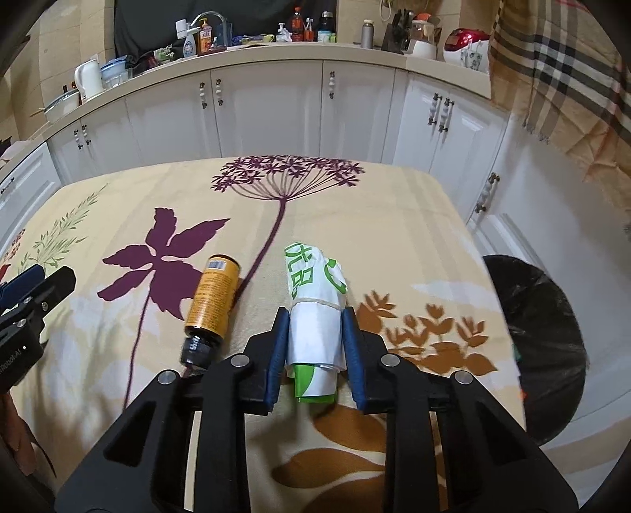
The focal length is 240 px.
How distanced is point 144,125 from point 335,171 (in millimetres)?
1051

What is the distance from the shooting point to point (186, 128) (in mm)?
832

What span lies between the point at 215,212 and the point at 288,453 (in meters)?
0.201

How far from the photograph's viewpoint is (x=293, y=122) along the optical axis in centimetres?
90.0

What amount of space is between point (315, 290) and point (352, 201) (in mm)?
130

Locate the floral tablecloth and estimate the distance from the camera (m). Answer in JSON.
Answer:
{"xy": [394, 220], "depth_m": 0.206}

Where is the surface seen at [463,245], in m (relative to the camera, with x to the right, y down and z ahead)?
(0.129, -0.008, 0.186)

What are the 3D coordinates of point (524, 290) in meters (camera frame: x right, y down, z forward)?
(0.335, 0.058, 0.283)

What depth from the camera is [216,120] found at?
835 millimetres

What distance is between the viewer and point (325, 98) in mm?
828

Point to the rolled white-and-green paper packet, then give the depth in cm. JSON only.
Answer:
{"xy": [315, 312], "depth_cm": 11.1}

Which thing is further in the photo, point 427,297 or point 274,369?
point 427,297

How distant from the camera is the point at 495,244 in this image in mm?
476

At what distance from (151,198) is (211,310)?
7.88 inches

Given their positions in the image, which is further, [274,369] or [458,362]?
[458,362]

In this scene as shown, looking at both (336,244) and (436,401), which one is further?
(336,244)

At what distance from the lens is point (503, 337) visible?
12.6 centimetres

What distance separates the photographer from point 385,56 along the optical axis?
678mm

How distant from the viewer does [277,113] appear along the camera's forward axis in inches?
33.77

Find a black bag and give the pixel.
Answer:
[547,315]
